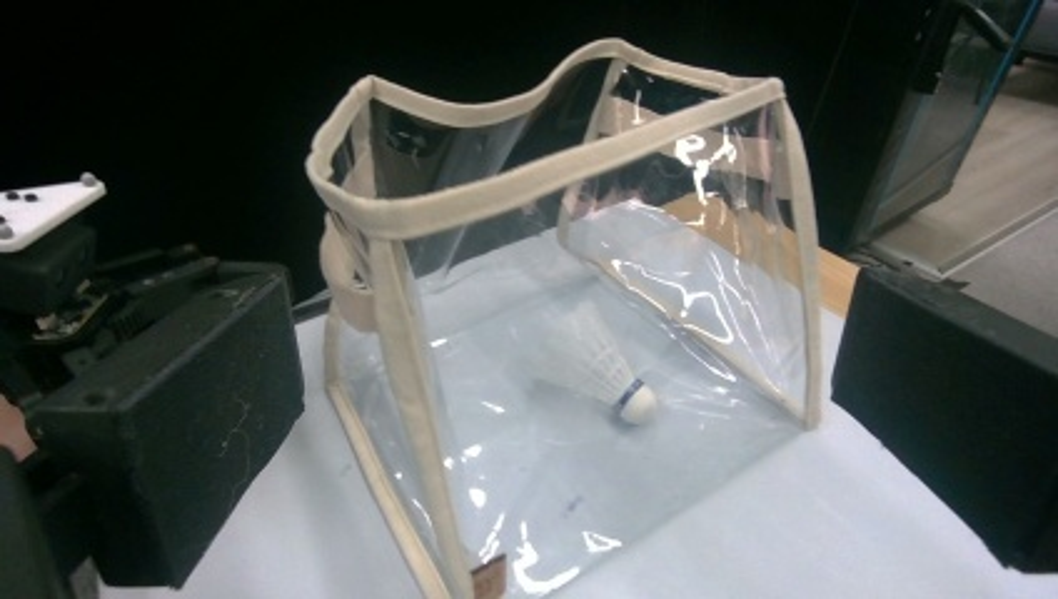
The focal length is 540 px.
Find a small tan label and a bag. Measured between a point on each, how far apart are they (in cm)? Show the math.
Small tan label: at (490, 572), depth ≈ 22.3 cm
Bag: at (567, 248), depth ≈ 43.7 cm
Offset in the image plane ≈ 16.2 cm
Depth offset = 43.7 - 22.3 = 21.4 cm
Total distance = √(offset in the image plane² + depth offset²) = √(16.2² + 21.4²) = 26.8 cm
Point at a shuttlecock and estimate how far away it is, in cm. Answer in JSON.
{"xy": [575, 360], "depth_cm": 38.8}
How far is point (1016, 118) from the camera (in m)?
2.35
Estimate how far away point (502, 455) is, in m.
0.33
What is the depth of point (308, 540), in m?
0.29
